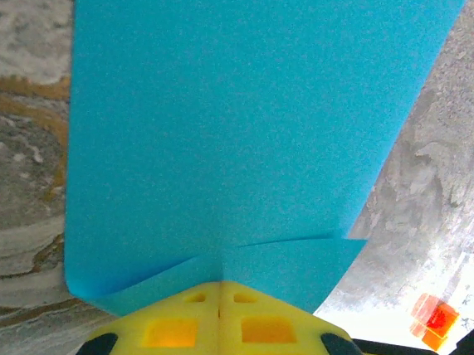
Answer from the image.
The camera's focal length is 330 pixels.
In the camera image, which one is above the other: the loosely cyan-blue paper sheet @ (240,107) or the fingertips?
the loosely cyan-blue paper sheet @ (240,107)
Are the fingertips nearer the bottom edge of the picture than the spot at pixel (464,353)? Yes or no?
no
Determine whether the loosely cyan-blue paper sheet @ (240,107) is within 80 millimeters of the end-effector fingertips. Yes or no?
yes
